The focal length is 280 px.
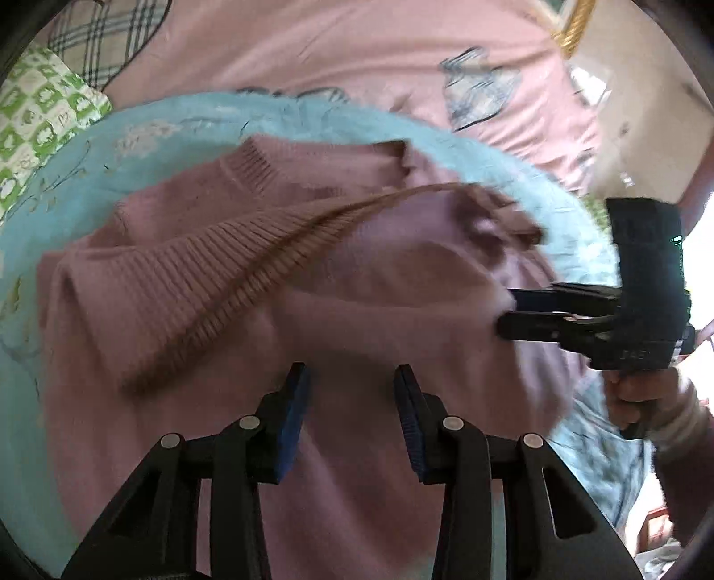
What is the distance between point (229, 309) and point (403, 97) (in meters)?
0.411

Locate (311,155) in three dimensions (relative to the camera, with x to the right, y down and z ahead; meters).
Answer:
(-0.037, -0.132, 0.228)

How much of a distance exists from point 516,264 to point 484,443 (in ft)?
0.662

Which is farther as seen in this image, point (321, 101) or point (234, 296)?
point (321, 101)

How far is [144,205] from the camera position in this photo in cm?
15.3

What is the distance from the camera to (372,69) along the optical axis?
0.284 m

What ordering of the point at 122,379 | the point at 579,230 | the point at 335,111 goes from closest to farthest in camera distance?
the point at 122,379
the point at 335,111
the point at 579,230

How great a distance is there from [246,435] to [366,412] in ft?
0.214

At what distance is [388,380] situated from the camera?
5.08 inches

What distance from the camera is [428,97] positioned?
0.348m

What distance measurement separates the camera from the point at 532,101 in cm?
39.0

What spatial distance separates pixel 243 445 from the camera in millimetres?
63

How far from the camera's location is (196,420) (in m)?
0.102

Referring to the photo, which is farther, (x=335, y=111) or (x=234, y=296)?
(x=335, y=111)

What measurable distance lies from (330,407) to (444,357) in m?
0.068

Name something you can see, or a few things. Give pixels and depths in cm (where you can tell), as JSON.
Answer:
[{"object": "green-and-white checked garment", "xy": [40, 121]}, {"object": "mauve knitted sweater", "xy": [357, 277], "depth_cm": 15.8}, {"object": "light-blue floral cloth", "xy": [80, 161]}]

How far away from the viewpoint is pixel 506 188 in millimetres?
368

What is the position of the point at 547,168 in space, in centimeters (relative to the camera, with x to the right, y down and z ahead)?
(51.6, -34.2, 52.7)
